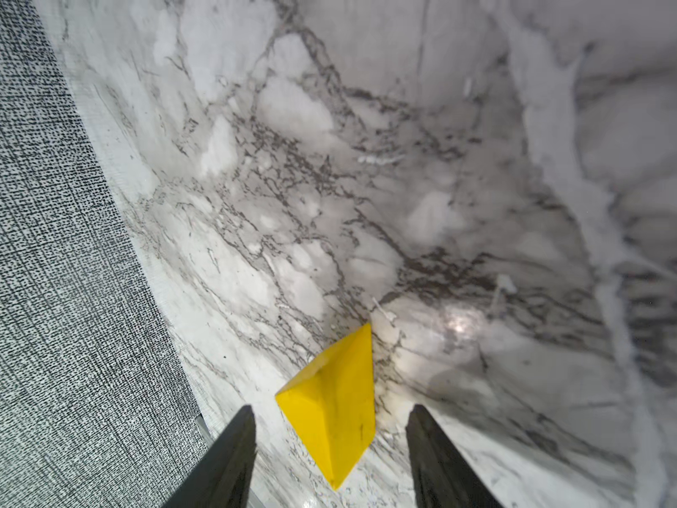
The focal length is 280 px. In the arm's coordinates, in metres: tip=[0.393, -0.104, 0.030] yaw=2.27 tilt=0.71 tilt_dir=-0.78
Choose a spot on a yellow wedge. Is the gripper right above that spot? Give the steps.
Yellow wedge: pixel (333, 409)
Where the gripper would land: (334, 414)
Error right in the picture ≈ -0.001 m
Error up in the picture ≈ 0.002 m
Picture right, in the arm's axes = (cos(yaw), sin(yaw)) = (cos(2.27), sin(2.27)) = (-0.644, 0.765)
Picture up, in the arm's axes = (-sin(yaw), cos(yaw)) = (-0.765, -0.644)
Move = error right × picture right + error up × picture up = -0.001 × (-0.644, 0.765) + 0.002 × (-0.765, -0.644) = (-0.001, -0.002) m
Goal = tip + move = (0.393, -0.104) + (-0.001, -0.002) = (0.392, -0.106) m
Distance to move = √((-0.001)² + (-0.002)²) = 0.002 m
Lined up (within 0.02 m)? 0.002 < 0.02, so yes
